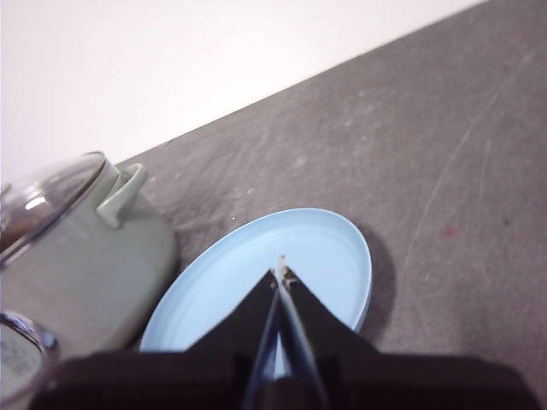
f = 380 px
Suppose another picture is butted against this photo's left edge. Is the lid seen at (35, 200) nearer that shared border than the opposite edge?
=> Yes
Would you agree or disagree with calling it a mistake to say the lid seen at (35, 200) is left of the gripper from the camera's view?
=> Disagree
